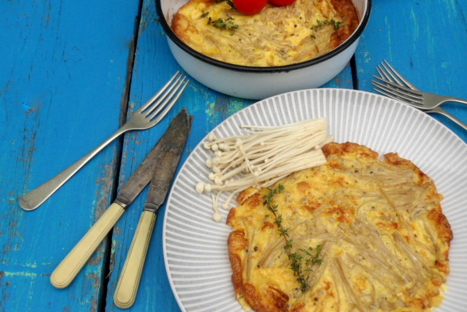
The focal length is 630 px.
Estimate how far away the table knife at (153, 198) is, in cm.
53.6
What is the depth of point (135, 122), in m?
0.553
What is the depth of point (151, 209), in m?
0.530
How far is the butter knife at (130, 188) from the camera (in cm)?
54.0
